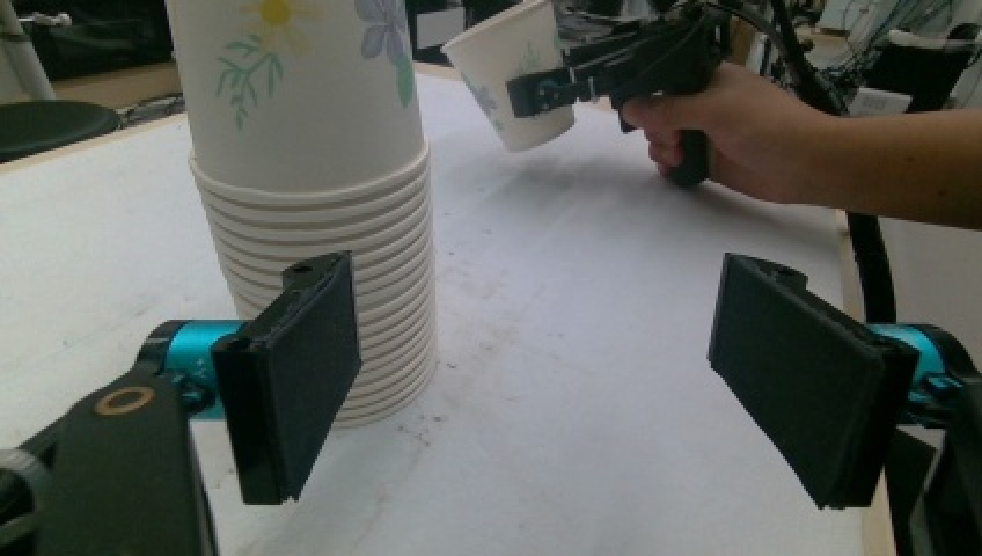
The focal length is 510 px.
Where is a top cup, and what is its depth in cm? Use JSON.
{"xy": [297, 77], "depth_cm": 11.9}
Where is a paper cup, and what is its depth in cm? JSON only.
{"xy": [506, 49], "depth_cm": 30.5}
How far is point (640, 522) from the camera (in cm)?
16.2
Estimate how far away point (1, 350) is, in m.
0.209
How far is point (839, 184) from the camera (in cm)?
28.6
